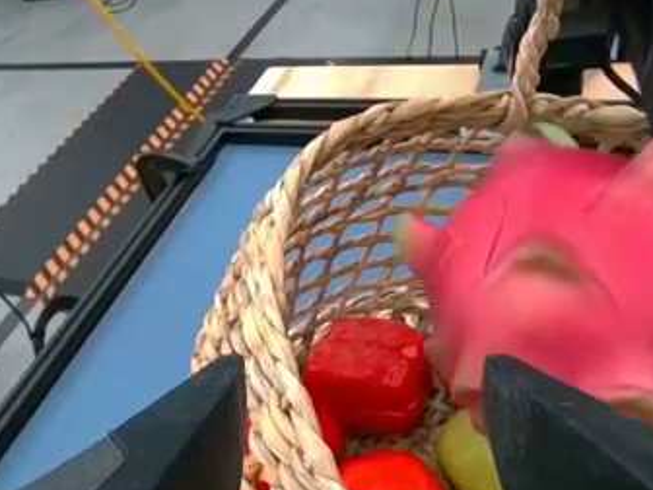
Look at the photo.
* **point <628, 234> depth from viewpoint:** 168 millimeters.
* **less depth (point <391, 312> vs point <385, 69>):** Point <391, 312>.
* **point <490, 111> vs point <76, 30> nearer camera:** Point <490, 111>.
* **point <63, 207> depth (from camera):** 2210 millimeters.
